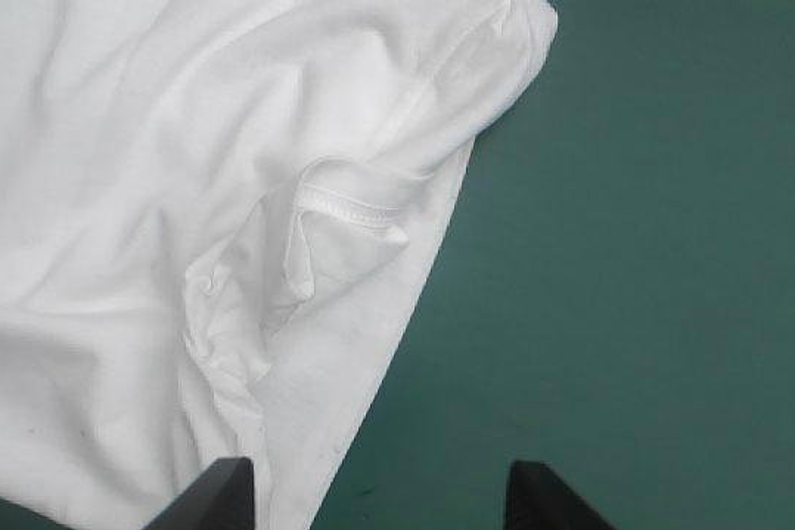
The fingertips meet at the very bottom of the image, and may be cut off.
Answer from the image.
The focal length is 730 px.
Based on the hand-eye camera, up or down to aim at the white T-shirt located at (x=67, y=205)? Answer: Up
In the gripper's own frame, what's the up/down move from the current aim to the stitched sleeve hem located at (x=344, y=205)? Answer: 17 millimeters up
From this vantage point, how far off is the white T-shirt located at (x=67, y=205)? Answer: 284 millimeters
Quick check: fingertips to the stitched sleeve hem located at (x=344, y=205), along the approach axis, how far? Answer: 165 millimeters
